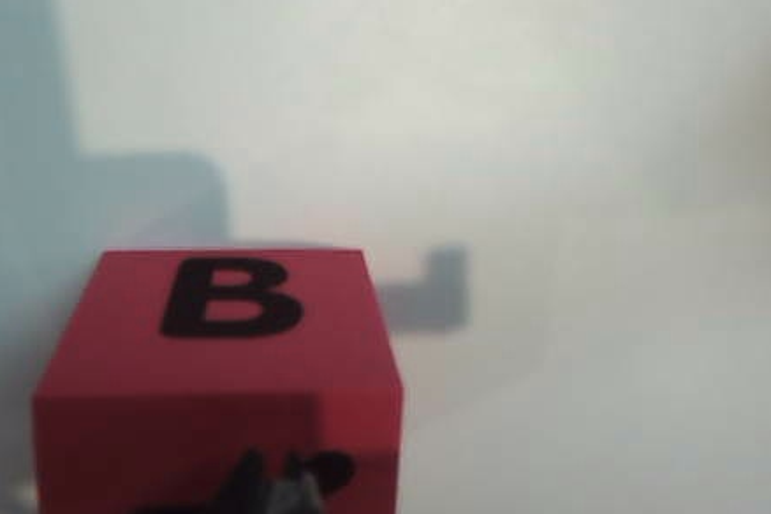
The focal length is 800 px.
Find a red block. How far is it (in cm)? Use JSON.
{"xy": [198, 356], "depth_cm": 11.6}
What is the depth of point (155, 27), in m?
0.145
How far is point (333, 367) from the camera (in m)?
0.115
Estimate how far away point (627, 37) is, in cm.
15.3
